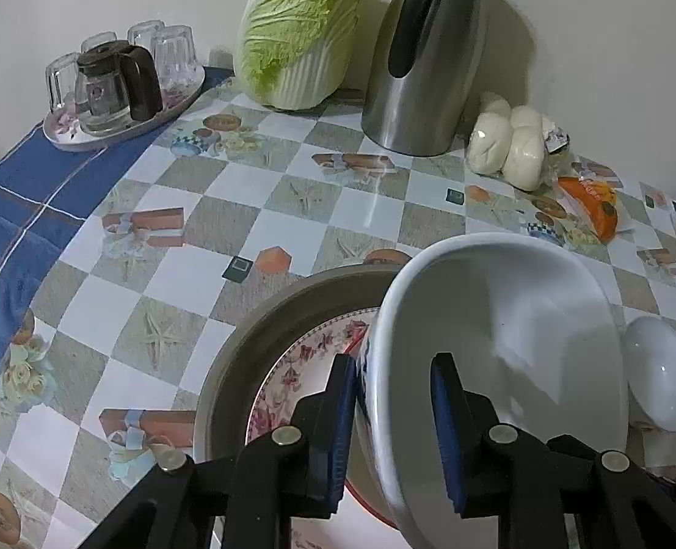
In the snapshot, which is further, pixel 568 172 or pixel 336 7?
pixel 568 172

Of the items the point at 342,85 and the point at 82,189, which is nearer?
the point at 82,189

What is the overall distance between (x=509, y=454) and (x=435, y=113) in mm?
408

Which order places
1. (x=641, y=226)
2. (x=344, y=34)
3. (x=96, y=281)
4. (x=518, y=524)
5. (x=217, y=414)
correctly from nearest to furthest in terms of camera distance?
(x=518, y=524) → (x=217, y=414) → (x=96, y=281) → (x=344, y=34) → (x=641, y=226)

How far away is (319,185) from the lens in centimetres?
38.1

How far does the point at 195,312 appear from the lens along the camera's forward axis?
281mm

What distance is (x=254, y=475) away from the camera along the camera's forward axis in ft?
0.224

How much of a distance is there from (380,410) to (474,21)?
0.399 metres

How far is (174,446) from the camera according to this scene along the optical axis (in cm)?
21.8

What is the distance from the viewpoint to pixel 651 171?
1.525ft

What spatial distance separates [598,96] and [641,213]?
7.74 inches

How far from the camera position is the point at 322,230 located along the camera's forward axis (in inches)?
13.44

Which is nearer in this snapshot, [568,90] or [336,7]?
[336,7]

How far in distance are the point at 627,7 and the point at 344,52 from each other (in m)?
0.407

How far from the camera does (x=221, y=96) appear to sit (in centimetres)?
47.7

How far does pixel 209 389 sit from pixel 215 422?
0.018 meters

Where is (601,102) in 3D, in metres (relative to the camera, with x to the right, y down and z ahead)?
(0.390, -0.266, 0.421)

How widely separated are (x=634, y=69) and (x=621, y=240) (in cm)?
27.1

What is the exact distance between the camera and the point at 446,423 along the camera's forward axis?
8.4cm

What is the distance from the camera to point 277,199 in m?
0.362

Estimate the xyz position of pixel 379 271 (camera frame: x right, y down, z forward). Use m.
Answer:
(0.027, -0.002, 0.242)

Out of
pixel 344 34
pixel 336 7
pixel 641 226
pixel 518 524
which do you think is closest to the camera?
pixel 518 524

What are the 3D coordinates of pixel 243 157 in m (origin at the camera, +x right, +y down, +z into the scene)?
(-0.109, -0.129, 0.398)
